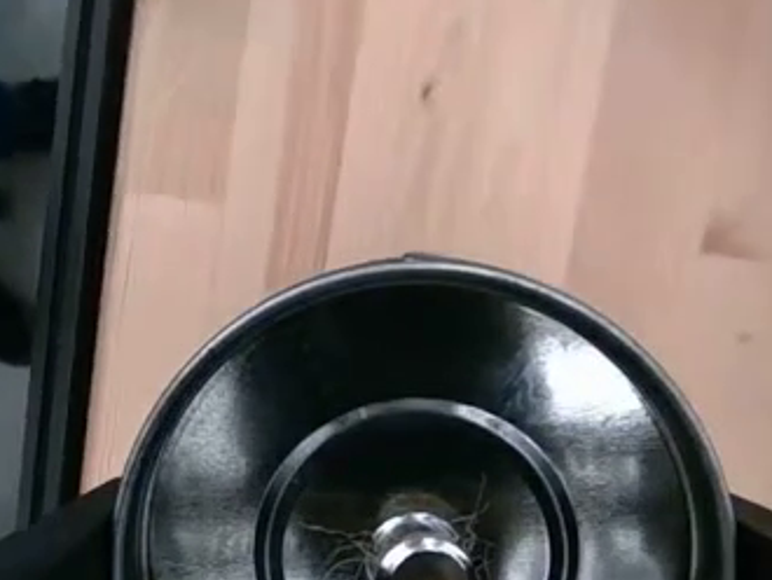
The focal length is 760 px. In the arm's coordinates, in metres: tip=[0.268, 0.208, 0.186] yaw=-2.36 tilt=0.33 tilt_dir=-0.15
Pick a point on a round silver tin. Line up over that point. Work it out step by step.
Round silver tin: pixel (417, 438)
Going straight down, the gripper lands at: (420, 516)
Gap right in the picture ≈ 0.001 m
Gap up in the picture ≈ 0.014 m
Picture right, in the arm's axes = (cos(yaw), sin(yaw)) = (cos(-2.36), sin(-2.36)) = (-0.710, -0.704)
Picture up, in the arm's axes = (-sin(yaw), cos(yaw)) = (0.704, -0.710)
Move = gap right × picture right + gap up × picture up = 0.001 × (-0.710, -0.704) + 0.014 × (0.704, -0.710) = (0.009, -0.011) m
Goal = tip + move = (0.268, 0.208) + (0.009, -0.011) = (0.277, 0.197) m
Distance to move = √(0.009² + (-0.011)²) = 0.014 m
Lined up already (within 0.02 m)? 0.014 < 0.02, so yes
